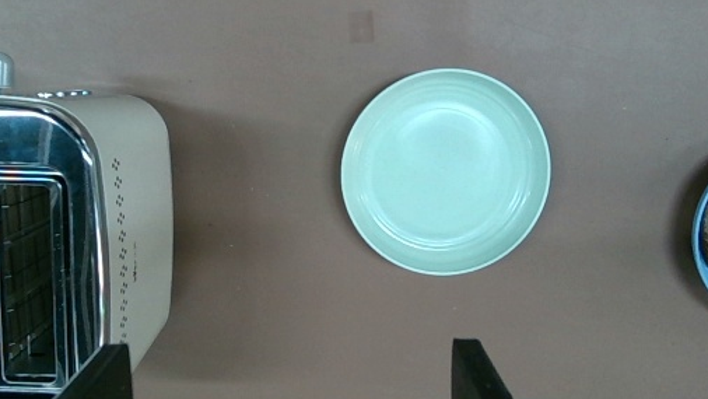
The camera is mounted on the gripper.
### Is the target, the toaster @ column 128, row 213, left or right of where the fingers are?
Should be left.

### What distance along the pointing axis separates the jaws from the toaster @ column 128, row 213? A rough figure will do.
Something like 24 centimeters.

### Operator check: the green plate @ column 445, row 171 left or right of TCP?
Right, judging by the image.

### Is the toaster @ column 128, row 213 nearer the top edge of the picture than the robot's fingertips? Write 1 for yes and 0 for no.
1.

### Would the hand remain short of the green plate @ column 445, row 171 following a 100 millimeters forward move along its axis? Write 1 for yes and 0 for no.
1

